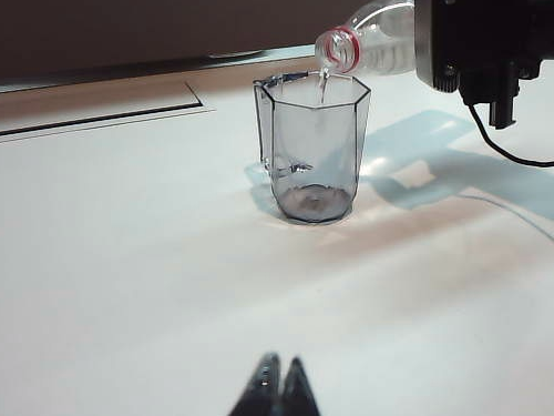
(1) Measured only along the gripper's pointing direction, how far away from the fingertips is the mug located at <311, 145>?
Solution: Around 26.7 cm.
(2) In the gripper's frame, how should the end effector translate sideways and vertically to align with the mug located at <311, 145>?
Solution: Left: 0.9 cm; down: 7.9 cm.
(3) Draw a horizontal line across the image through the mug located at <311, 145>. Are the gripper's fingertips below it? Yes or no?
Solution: Yes.
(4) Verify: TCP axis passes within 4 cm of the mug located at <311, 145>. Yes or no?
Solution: No.
